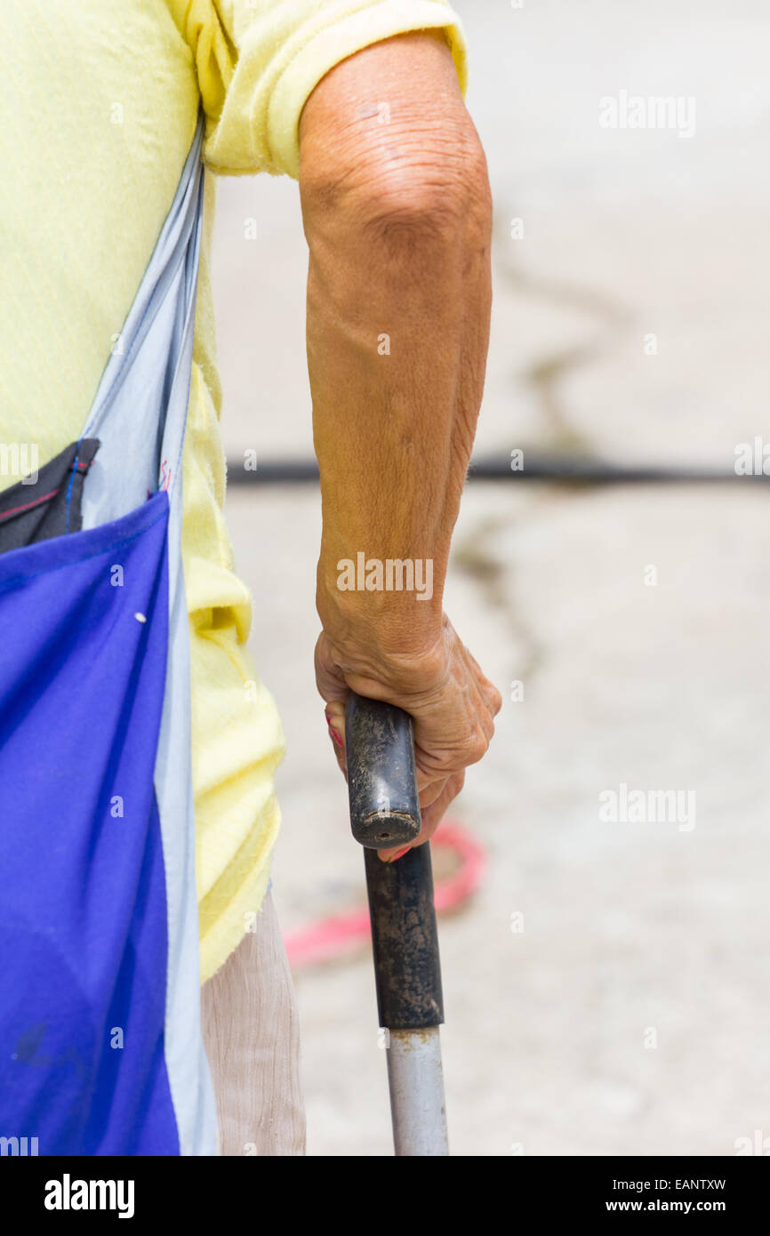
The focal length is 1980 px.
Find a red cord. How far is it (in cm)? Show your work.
Pixel: (358, 921)
Endpoints: (289, 960), (482, 849)
Size in the image = √((482 - 289)² + (960 - 849)²) = 223 px
Actual size ≈ 21.2 cm
Distance from the camera = focal length × actual size / size in the image = 1980 × 21.2 / 223 = 188.2 cm
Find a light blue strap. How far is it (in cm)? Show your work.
Pixel: (119, 491)
Endpoints: (186, 1151), (200, 120)
Size in the image = √((200 - 186)² + (1151 - 120)²) = 1031 px
Actual size ≈ 45.9 cm
Distance from the camera = focal length × actual size / size in the image = 1980 × 45.9 / 1031 = 88.1 cm
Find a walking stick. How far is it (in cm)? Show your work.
Pixel: (401, 919)
Endpoints: (374, 701), (427, 1153)
Size in the image = √((427 - 374)² + (1153 - 701)²) = 455 px
Actual size ≈ 24.4 cm
Distance from the camera = focal length × actual size / size in the image = 1980 × 24.4 / 455 = 106.2 cm
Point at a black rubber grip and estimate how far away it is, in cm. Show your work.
Pixel: (405, 941)
Endpoints: (399, 859), (412, 1027)
Size in the image = √((412 - 399)² + (1027 - 859)²) = 169 px
Actual size ≈ 9.0 cm
Distance from the camera = focal length × actual size / size in the image = 1980 × 9.0 / 169 = 105.4 cm
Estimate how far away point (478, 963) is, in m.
1.83
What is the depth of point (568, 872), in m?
1.95
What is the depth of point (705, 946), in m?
1.83
